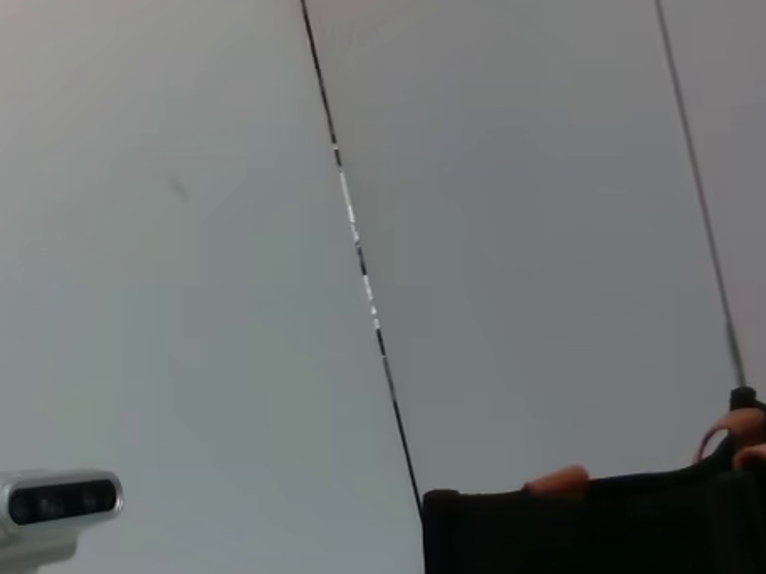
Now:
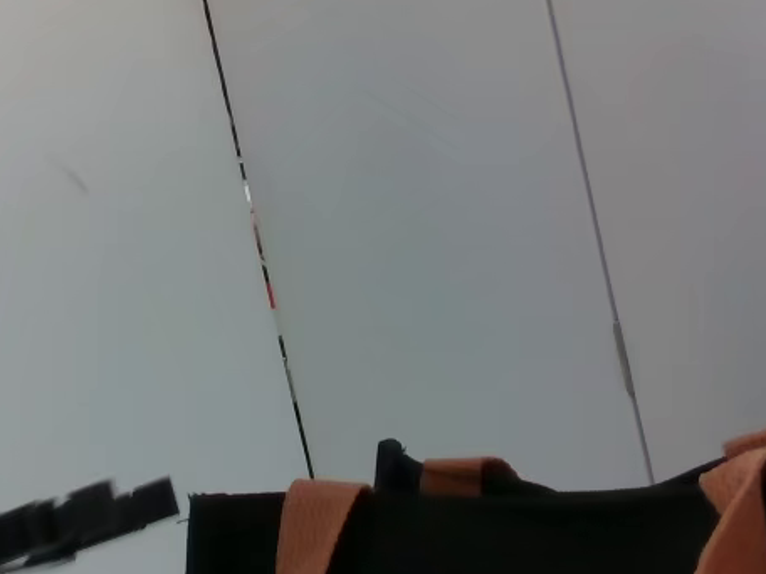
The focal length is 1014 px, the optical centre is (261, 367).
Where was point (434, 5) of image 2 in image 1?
[538, 3]
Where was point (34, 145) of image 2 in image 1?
[137, 145]
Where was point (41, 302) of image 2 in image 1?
[142, 299]
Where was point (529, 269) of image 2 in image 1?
[634, 269]
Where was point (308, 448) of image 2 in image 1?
[401, 445]
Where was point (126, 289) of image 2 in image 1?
[224, 286]
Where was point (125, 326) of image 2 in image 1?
[222, 322]
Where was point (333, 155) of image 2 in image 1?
[432, 153]
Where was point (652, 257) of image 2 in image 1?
[764, 259]
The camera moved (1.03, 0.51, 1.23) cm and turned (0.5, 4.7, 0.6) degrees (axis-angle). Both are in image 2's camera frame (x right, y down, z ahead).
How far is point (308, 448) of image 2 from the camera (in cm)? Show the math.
In image 1: (401, 445)
Lens distortion: small
Corrected for the turn = (401, 445) rotated by (-0.5, -4.7, -0.6) degrees = (318, 452)
Disparity in x = 318 - 308 = 10 px
Pixels from centre = 318 - 261 = 57 px
Depth = (focal length * move right - pixels from centre * move ahead) / disparity = (1014 * 1.03 - 57 * 1.23) / 10 = (1044.42 - 70.11) / 10 = 974.31 / 10 = 97.4 cm
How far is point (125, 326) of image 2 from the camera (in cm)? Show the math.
In image 1: (222, 322)
Lens distortion: small
Corrected for the turn = (222, 322) rotated by (-0.5, -4.7, -0.6) degrees = (138, 331)
Disparity in x = 138 - 125 = 13 px
Pixels from centre = 138 - 261 = -123 px
Depth = (focal length * move right - pixels from centre * move ahead) / disparity = (1014 * 1.03 - (-123) * 1.23) / 13 = (1044.42 - (-151.29)) / 13 = 1195.71 / 13 = 92.0 cm
